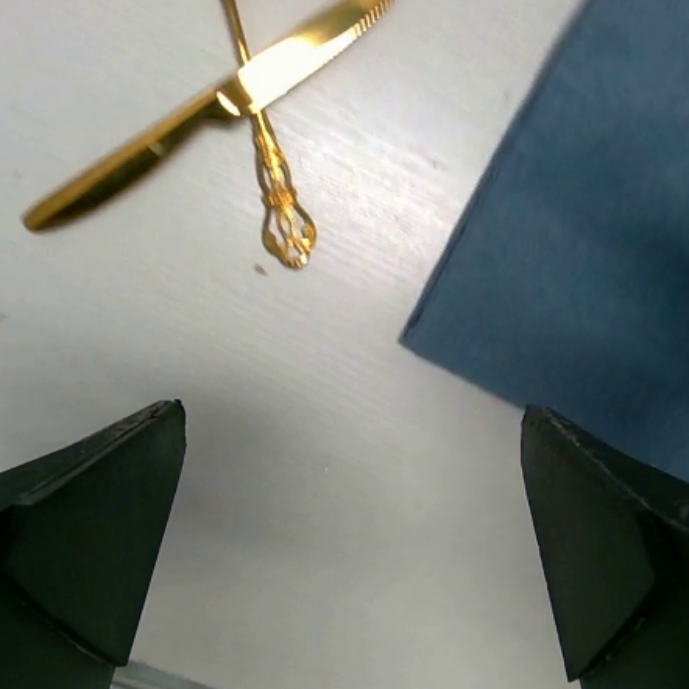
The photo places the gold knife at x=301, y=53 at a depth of 29 cm.
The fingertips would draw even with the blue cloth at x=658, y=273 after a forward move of 16 cm.
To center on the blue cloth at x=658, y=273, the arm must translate right.
